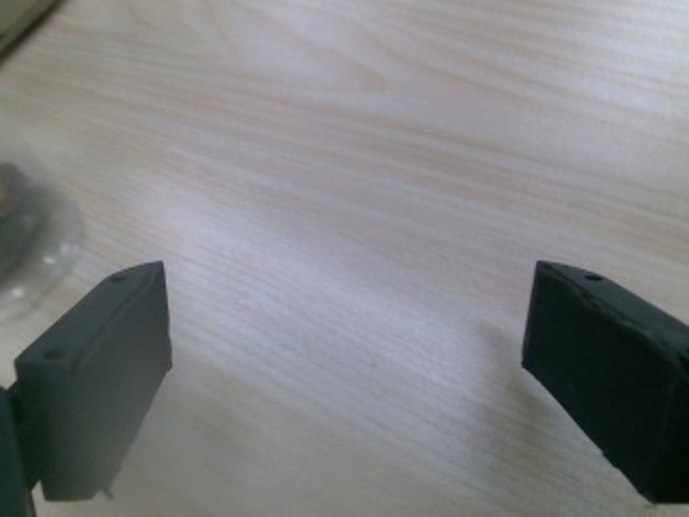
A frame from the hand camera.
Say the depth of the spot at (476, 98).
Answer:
Roughly 6.3 inches.
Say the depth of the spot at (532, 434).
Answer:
Roughly 4.5 inches.
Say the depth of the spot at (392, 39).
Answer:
Roughly 6.8 inches.
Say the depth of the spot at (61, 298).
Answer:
Roughly 5.3 inches.
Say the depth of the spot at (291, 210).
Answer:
Roughly 5.7 inches.
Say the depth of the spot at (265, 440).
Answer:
Roughly 4.6 inches.
